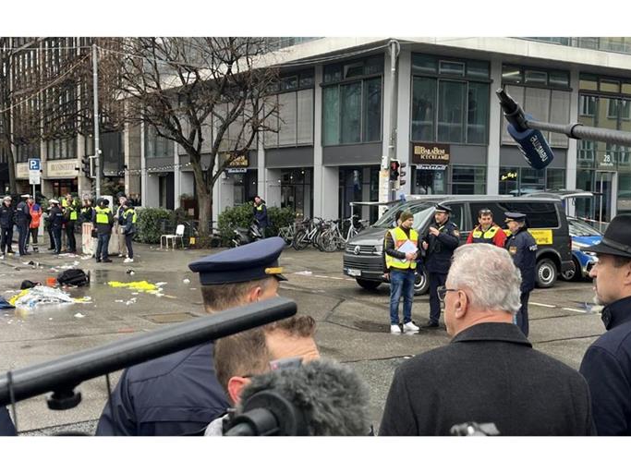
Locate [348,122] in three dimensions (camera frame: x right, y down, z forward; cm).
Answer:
(136, -465, 2812)

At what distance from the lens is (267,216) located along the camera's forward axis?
973 inches

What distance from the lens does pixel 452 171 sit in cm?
2727

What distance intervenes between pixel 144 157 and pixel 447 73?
857 inches

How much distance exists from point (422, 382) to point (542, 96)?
95.2 ft

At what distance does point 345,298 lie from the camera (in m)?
13.5

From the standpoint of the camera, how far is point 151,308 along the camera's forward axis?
12.1 meters

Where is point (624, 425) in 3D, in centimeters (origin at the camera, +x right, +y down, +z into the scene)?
(118, 72, 261)

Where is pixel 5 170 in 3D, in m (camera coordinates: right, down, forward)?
(-27.57, -5.87, 61.77)

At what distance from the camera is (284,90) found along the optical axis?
3088cm

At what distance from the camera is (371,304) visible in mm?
12705

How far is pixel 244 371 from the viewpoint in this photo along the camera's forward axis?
6.78ft

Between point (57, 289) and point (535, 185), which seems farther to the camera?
point (535, 185)

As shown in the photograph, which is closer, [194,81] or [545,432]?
[545,432]

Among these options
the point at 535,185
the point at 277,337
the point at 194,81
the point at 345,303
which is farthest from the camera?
the point at 535,185

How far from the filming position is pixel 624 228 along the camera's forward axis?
3.06 m

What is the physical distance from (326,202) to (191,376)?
88.8ft

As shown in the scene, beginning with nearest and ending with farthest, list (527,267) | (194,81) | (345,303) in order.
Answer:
(527,267) < (345,303) < (194,81)

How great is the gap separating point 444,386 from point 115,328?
28.5 ft

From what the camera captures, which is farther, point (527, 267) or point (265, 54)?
point (265, 54)

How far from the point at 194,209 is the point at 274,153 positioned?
20.1 ft

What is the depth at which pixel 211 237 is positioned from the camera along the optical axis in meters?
25.0

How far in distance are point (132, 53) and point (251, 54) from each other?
3.96m
